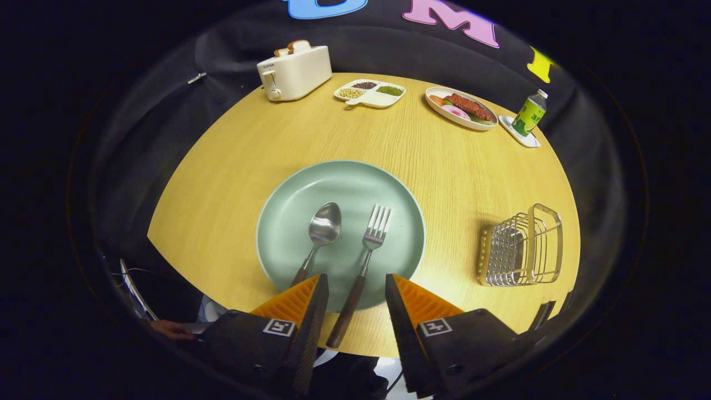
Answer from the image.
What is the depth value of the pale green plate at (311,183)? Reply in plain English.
The range from the camera to the pale green plate at (311,183) is 243 mm.
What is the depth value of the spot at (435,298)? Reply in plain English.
The range from the camera to the spot at (435,298) is 99 mm.
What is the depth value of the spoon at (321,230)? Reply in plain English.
The range from the camera to the spoon at (321,230) is 216 mm.
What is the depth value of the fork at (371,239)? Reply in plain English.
The range from the camera to the fork at (371,239) is 213 mm.
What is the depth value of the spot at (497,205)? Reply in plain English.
The range from the camera to the spot at (497,205) is 235 mm.
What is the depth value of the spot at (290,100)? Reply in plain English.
The range from the camera to the spot at (290,100) is 374 mm.
